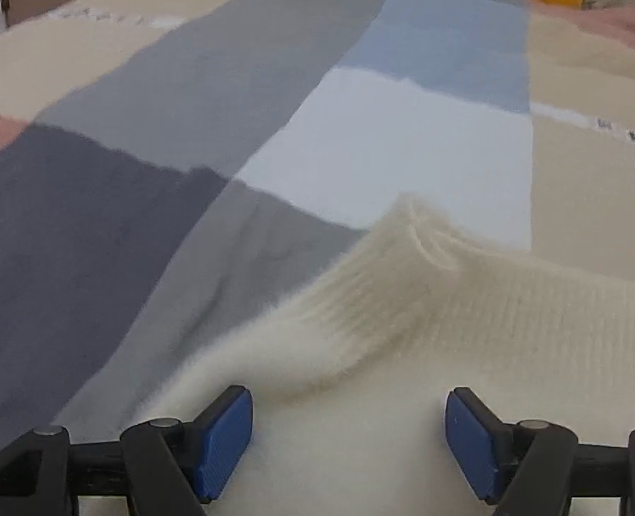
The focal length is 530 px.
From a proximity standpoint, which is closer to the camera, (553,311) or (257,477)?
(257,477)

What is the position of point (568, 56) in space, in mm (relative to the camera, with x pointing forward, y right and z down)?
(508, 276, -228)

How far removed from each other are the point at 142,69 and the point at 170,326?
0.869 ft

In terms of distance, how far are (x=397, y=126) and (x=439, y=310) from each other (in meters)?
0.202

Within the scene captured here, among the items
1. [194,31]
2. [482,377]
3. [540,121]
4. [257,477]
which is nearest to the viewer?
[257,477]

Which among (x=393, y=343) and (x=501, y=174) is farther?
(x=501, y=174)

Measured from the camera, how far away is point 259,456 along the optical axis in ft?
0.486

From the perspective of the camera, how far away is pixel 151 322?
0.694ft

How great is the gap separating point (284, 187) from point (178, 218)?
0.200 ft

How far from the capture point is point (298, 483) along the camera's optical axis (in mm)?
143

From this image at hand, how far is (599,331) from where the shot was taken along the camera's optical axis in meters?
0.182

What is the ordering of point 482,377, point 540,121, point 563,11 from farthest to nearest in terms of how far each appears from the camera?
point 563,11 → point 540,121 → point 482,377

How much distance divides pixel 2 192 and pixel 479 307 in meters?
0.263

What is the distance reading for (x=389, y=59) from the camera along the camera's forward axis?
0.435 m

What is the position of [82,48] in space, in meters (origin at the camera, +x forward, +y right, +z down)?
(0.422, -0.217, -0.192)

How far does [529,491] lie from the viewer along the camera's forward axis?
7.1cm

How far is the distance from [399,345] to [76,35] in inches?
18.05

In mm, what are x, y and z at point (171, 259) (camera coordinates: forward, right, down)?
(238, -68, 1)

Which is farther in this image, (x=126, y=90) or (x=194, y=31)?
(x=194, y=31)

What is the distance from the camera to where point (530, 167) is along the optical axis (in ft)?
1.087

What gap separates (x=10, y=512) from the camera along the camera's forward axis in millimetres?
59

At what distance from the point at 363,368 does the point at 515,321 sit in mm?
59

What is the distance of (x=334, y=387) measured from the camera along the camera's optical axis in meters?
0.163
